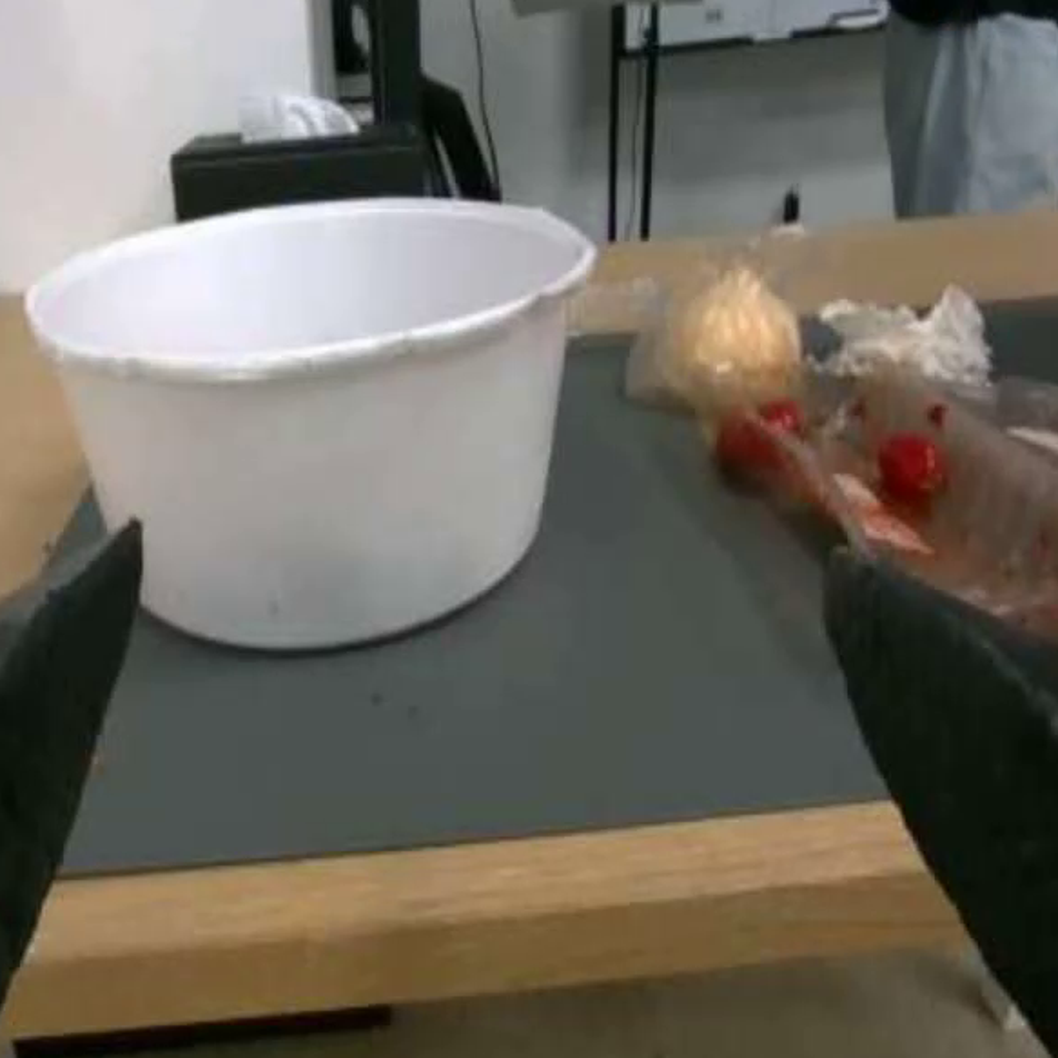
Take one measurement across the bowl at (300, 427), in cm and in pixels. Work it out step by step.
Physical span ≈ 18.2 cm
Edge pixels: (85, 456), (560, 393)
Span in the image = √((560 − 85)² + (456 − 393)²) = 479 px
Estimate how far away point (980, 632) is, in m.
0.098
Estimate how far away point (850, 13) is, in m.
2.548
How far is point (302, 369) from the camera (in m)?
0.274
